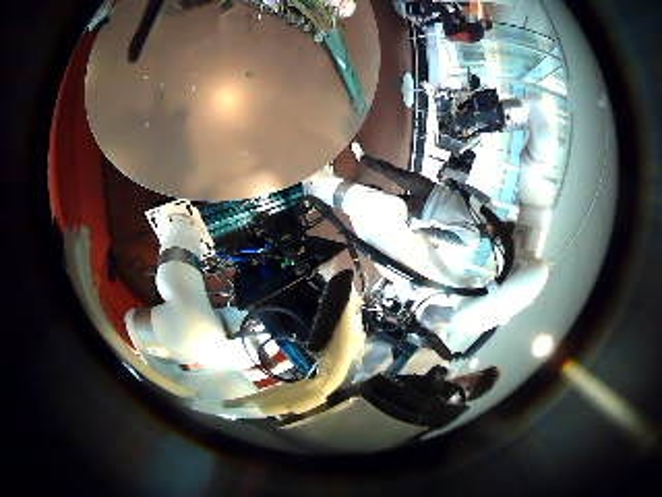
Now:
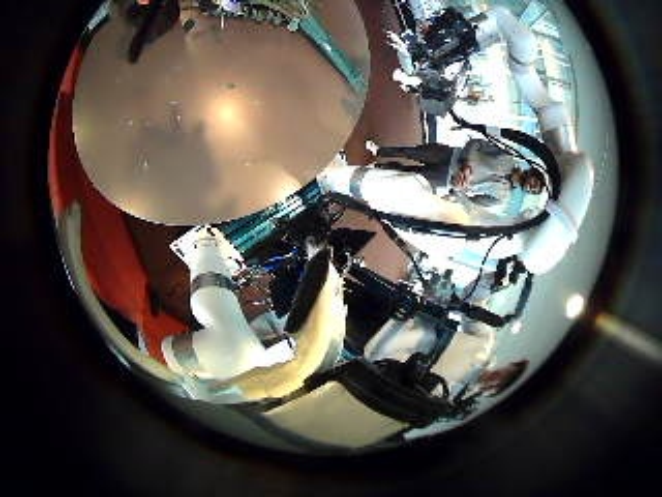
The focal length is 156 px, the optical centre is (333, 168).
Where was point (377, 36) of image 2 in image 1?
[389, 66]
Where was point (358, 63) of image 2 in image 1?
[366, 85]
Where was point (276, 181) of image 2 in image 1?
[266, 175]
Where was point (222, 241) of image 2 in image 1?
[198, 221]
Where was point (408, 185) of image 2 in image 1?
[386, 206]
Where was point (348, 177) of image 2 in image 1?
[333, 187]
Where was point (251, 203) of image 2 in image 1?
[234, 191]
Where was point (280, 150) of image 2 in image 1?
[277, 147]
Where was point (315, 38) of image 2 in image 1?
[334, 54]
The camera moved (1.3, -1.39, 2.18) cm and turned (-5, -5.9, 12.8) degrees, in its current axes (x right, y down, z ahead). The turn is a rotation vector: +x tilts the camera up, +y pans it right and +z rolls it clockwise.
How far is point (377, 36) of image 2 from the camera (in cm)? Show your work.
Same point in image 1: (389, 66)
Lens distortion: too large to triangulate
Depth ≈ 167.8 cm
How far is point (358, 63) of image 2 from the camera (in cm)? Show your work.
Same point in image 1: (366, 85)
Lens distortion: too large to triangulate
Depth ≈ 45.1 cm
